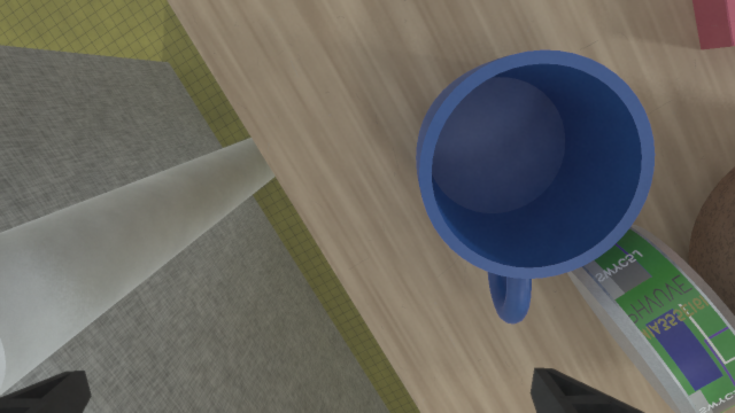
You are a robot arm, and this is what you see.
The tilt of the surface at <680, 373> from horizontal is 9°.
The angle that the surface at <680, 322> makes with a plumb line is 61°.
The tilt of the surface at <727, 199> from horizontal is 79°.
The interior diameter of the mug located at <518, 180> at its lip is 75 millimetres.
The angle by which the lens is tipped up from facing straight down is 14°.
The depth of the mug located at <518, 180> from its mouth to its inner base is 68 millimetres.
